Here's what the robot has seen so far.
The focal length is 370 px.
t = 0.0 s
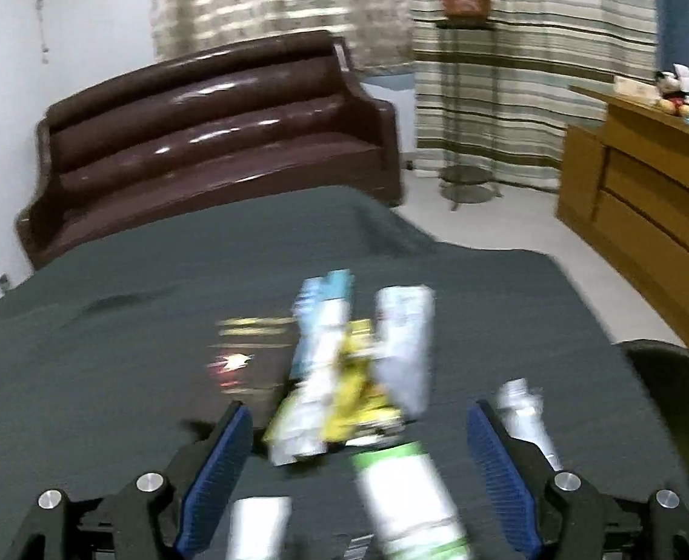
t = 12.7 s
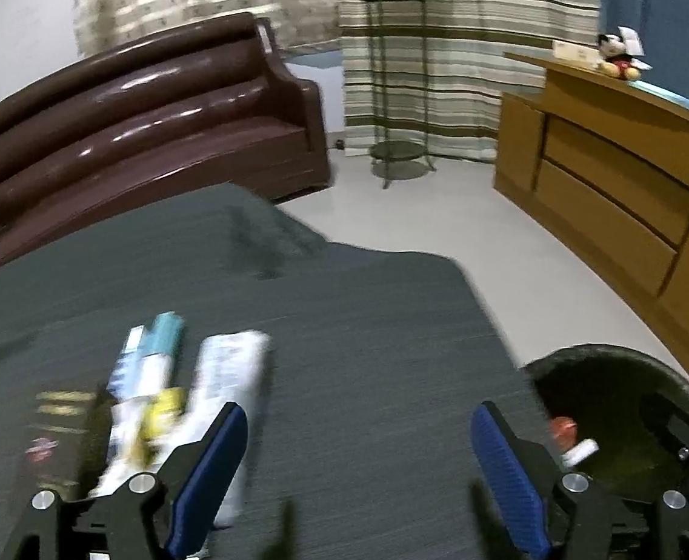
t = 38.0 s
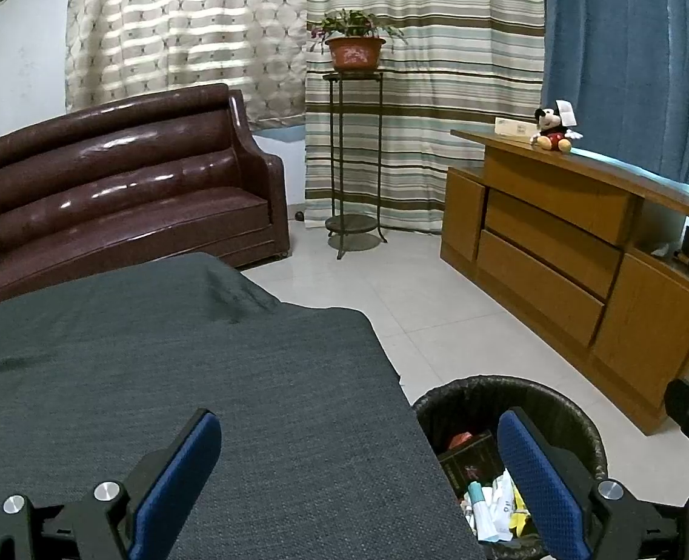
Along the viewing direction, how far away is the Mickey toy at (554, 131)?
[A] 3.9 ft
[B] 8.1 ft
[A]
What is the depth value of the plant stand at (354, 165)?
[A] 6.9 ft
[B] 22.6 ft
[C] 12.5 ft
[A]
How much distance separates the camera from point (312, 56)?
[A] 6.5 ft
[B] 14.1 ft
[A]
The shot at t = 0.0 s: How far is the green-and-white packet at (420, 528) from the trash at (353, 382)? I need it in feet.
0.3 ft
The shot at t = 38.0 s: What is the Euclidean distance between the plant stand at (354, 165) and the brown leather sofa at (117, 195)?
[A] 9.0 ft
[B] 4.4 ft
[B]
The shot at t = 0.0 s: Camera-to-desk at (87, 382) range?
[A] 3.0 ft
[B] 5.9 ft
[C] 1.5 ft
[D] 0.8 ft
[D]
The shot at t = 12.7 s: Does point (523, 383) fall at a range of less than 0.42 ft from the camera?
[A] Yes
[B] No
[B]
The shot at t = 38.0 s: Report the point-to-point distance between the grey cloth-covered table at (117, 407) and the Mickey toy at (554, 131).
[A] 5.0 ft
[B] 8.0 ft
[A]
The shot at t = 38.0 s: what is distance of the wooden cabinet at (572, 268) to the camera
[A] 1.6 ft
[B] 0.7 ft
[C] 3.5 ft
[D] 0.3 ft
[C]
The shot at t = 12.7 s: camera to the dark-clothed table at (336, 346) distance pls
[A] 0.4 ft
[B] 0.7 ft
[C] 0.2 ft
[B]
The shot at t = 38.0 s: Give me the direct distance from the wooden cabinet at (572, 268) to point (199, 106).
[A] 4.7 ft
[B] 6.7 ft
[B]
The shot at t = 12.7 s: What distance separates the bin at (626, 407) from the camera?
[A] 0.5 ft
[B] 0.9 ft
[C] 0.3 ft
[B]
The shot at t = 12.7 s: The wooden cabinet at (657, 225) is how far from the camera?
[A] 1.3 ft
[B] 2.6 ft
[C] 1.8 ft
[B]
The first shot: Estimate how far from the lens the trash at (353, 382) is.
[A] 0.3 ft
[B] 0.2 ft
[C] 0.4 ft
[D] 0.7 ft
[D]
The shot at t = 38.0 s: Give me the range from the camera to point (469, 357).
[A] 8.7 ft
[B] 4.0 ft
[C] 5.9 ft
[B]
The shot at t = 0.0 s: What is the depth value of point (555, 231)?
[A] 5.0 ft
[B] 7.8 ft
[A]
